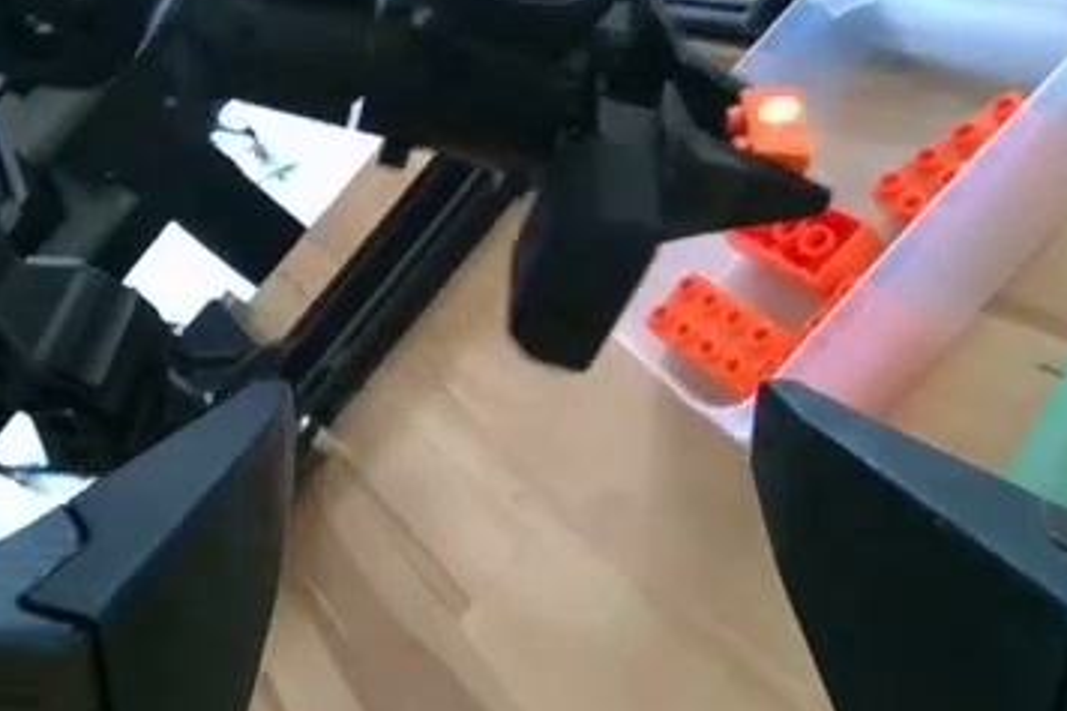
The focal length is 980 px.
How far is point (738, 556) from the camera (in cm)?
35.9
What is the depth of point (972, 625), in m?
0.069
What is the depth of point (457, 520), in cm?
46.0
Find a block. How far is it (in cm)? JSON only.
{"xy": [705, 322], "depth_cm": 40.3}
